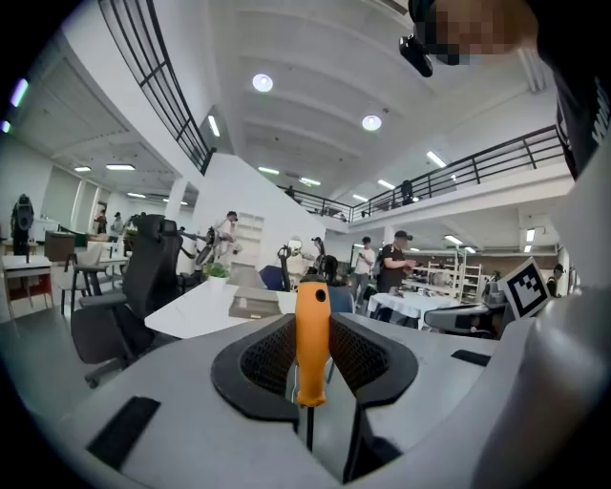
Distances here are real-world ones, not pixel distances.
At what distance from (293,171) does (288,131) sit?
2.625 metres

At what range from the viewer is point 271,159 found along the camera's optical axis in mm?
6796

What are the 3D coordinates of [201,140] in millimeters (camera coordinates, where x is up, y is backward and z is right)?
(2784, -2862, -2910)

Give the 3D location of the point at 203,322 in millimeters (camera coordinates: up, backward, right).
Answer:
(-292, -423, -390)

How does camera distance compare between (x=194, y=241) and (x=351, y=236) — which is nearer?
(x=194, y=241)

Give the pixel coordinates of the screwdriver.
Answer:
[312,343]

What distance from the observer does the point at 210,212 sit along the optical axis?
11.020ft

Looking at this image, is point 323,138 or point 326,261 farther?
point 323,138

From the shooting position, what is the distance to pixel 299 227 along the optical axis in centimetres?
418.1

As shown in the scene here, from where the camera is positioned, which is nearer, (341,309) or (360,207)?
(341,309)

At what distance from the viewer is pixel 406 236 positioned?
183.2 centimetres

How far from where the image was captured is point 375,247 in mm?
6906

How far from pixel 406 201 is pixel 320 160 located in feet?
14.974

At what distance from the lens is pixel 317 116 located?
4.189 meters

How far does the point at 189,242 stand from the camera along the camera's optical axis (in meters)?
2.389

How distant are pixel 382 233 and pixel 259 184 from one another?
4.615 m

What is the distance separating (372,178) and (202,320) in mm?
7256

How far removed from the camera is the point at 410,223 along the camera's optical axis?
3.513 m
